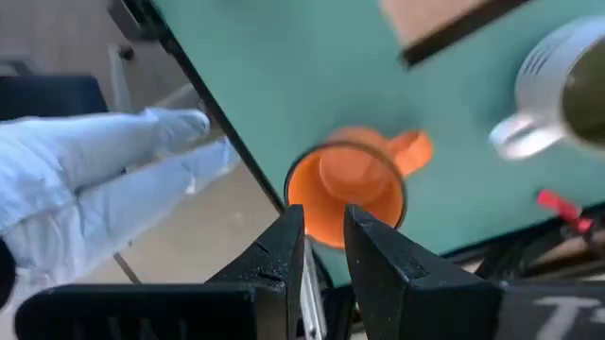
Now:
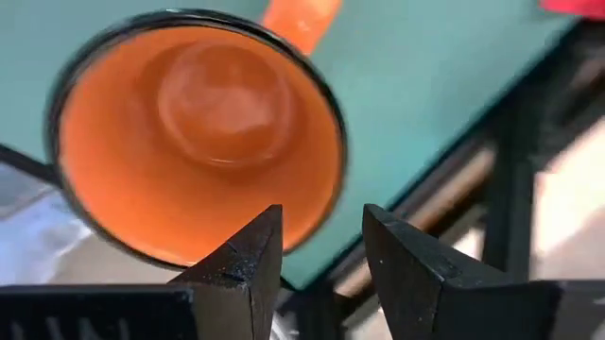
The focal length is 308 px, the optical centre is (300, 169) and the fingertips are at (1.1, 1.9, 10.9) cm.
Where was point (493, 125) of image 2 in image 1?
[493, 248]
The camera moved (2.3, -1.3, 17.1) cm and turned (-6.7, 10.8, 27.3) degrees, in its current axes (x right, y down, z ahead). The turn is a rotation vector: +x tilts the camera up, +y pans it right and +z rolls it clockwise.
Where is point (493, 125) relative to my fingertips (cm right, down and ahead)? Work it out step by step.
Same point in image 1: (493, 248)
Lens distortion: small
Corrected for the turn = (493, 248) rotated by (6.7, -10.8, -27.3) degrees = (426, 132)
Shift in x = 426 - 493 = -67 px
Pixels from centre = 426 - 300 = 126 px
Depth = (focal length × move right - pixels from centre × move ahead) / shift = (308 × 2.3 - 126 × 17.1) / (-67) = (708.4 - 2154.6) / (-67) = -1446.2 / (-67) = 21.6 cm
Right of the camera ≈ 13.8 cm
Down from the camera ≈ -3.2 cm
From the fingertips = (right, down, depth) - fingertips = (13.8, -3.2, 21.6) - (1.1, 1.9, 10.9) = (12.7, -5.1, 10.7) cm
Would the fingertips close on that exact spot? no
